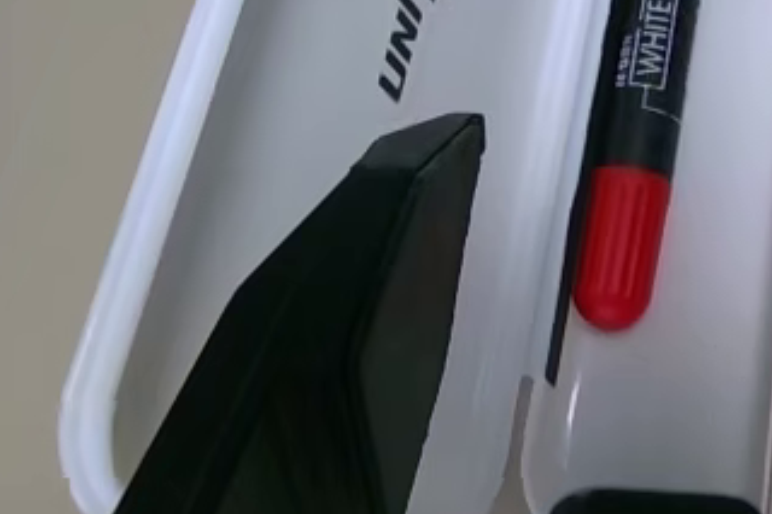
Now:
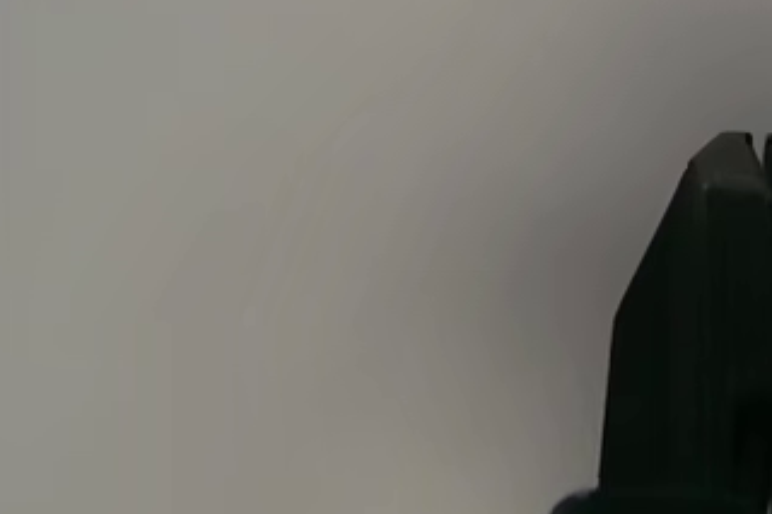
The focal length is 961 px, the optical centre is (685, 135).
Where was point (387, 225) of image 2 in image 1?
out of view
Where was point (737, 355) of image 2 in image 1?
on the gripper
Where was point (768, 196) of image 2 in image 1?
on the gripper
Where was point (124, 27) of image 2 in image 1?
out of view
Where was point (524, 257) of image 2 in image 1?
out of view
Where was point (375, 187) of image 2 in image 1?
out of view
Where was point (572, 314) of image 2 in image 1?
out of view
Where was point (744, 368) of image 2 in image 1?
on the gripper
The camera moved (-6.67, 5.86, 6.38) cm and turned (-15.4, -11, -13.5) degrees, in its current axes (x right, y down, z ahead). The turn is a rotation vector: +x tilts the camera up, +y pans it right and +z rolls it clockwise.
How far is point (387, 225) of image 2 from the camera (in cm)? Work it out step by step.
Match in image 1: out of view, so can't triangulate
Estimated depth ~ 16.8 cm
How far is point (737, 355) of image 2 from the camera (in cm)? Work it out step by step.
Match in image 1: it moves with the camera, so can't triangulate
Estimated depth ~ 7.8 cm
